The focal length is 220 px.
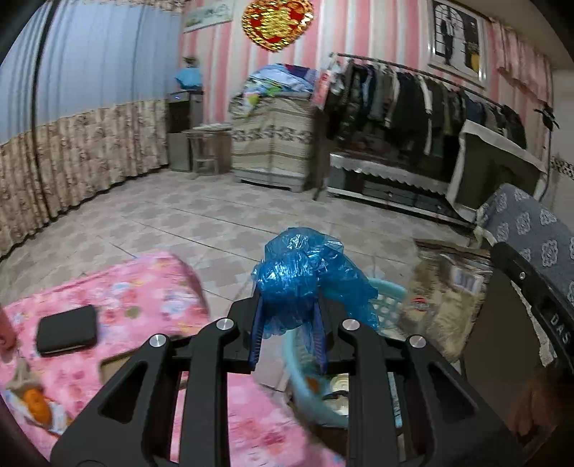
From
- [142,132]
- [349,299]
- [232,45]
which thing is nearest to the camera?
[349,299]

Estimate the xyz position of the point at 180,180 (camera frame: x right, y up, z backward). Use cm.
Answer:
(-115.4, 51.8, -217.5)

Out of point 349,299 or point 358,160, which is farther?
point 358,160

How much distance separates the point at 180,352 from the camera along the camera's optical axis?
0.212ft

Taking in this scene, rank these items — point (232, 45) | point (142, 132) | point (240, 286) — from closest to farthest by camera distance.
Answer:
point (240, 286) < point (232, 45) < point (142, 132)

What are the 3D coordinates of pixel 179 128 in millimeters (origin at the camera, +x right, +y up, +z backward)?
(-1320, 1226, -2289)

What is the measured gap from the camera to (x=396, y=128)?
1.462 m

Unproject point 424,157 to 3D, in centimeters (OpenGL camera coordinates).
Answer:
(113.5, 58.6, -151.8)

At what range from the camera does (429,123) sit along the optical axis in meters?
1.321

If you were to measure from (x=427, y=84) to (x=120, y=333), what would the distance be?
2.167m

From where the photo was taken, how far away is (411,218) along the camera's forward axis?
70.91 inches

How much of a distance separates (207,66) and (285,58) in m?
1.010

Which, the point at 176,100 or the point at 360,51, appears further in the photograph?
the point at 176,100

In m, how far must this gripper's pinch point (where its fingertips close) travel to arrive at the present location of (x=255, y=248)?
1.142

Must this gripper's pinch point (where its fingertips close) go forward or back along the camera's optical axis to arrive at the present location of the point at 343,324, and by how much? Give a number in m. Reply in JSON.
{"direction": "back", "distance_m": 0.057}

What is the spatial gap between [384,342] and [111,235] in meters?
1.714

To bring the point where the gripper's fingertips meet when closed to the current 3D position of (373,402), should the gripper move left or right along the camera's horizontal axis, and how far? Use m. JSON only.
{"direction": "right", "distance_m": 0.022}

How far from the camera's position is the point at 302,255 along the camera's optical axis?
0.380 ft

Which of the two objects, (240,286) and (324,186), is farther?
(324,186)

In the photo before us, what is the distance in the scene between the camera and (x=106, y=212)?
147.2cm

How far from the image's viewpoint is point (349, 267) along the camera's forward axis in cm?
11.6

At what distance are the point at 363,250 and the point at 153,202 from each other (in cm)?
173.6

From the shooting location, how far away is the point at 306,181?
6.756ft

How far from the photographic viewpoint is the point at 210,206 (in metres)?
1.692

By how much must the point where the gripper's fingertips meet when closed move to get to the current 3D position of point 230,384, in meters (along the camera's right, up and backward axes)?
(-0.066, -0.150, -0.079)

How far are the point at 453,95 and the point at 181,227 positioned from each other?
2398 mm

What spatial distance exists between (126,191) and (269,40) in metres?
2.257
